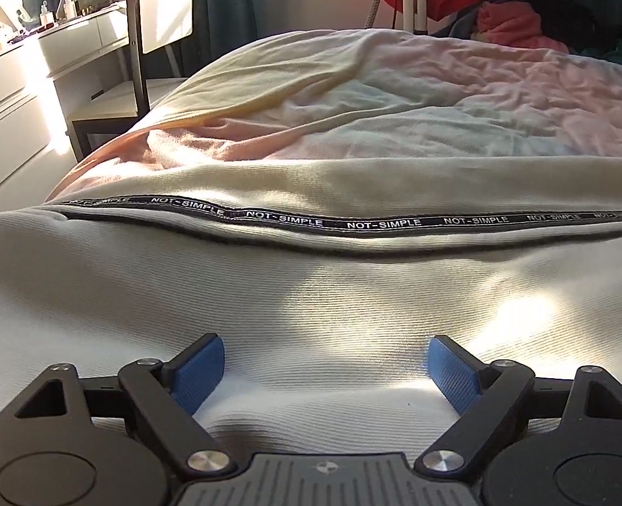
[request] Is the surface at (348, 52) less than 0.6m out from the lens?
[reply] yes
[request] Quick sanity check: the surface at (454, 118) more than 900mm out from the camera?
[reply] no
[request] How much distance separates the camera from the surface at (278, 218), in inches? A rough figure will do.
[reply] 8in
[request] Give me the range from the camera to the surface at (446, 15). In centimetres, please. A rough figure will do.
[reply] 111cm
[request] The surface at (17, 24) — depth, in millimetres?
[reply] 945mm
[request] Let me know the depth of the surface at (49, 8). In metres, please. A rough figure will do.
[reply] 1.11m
